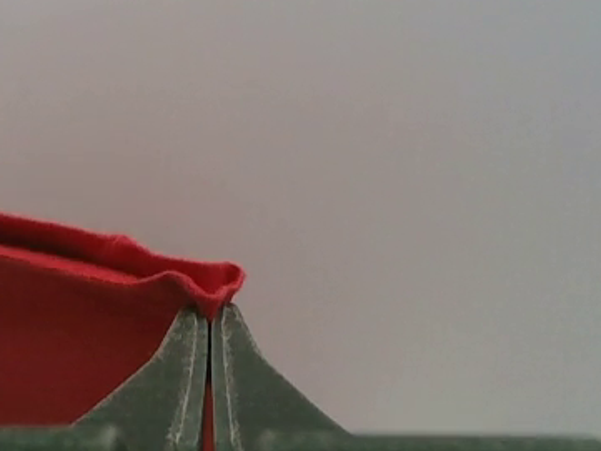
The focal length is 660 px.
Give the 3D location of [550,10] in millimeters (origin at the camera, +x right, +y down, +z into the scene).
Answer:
(143, -124, 400)

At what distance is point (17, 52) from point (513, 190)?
380mm

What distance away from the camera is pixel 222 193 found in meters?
0.50

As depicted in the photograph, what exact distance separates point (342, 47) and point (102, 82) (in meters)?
0.18

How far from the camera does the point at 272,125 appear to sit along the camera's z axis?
1.537 ft

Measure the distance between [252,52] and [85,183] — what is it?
18.3 centimetres

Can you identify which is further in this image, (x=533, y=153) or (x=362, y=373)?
(x=362, y=373)

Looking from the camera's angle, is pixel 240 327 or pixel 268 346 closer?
pixel 240 327

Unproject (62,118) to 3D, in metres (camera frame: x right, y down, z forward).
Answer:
(-0.191, -0.086, 0.506)

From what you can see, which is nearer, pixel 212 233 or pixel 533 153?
pixel 533 153

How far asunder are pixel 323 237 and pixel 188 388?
40.2cm

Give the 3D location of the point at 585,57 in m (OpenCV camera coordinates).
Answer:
(0.165, -0.098, 0.405)

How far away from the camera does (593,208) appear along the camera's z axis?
440 mm

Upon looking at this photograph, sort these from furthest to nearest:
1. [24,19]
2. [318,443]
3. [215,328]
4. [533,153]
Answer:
[24,19] → [533,153] → [215,328] → [318,443]

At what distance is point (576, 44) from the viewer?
40.4 cm

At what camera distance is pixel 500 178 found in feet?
1.46

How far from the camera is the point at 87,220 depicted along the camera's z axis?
540 millimetres

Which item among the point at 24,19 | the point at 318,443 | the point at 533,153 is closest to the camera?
the point at 318,443

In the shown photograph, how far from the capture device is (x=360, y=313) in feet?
1.68

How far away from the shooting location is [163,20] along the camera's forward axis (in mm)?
455

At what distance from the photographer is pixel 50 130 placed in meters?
0.51

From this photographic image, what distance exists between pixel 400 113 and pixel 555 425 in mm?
262

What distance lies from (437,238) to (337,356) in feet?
0.43
